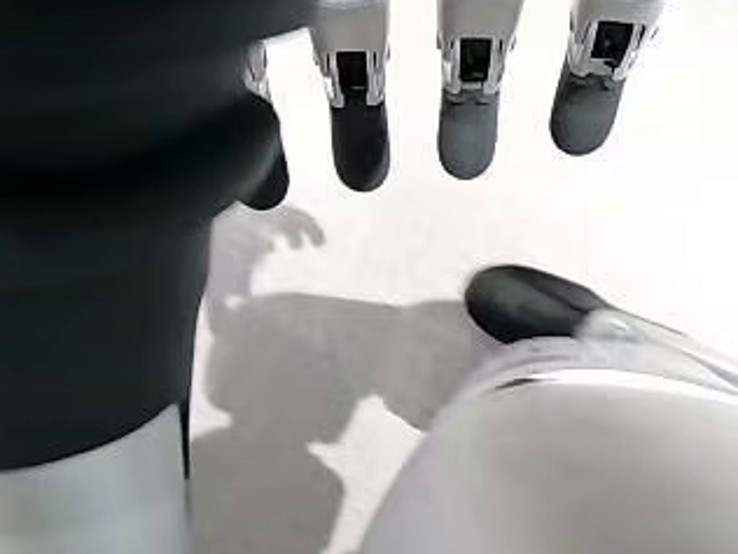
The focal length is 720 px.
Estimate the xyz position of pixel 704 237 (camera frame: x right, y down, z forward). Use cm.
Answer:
(27.3, -3.2, 56.8)

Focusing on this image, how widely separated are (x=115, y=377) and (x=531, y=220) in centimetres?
58.0

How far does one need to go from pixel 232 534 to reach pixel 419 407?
0.253 m

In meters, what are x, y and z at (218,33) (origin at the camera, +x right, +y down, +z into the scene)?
(-0.011, -0.018, 0.057)

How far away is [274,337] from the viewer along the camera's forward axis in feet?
2.344

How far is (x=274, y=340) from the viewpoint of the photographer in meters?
0.715

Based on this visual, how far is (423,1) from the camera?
0.649 metres

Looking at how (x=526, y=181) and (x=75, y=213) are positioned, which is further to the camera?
(x=526, y=181)

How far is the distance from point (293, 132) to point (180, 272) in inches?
25.58

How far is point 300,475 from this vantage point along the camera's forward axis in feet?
2.357

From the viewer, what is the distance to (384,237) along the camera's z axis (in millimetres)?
671

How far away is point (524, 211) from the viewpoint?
0.621 metres

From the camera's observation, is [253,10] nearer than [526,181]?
Yes

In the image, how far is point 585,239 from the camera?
0.602 meters

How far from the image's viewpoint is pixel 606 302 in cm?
58.5

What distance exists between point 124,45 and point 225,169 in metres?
0.013

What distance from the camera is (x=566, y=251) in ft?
1.996

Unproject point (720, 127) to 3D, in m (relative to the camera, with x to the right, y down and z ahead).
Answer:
(0.280, -0.118, 0.560)

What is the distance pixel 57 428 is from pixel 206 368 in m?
0.697
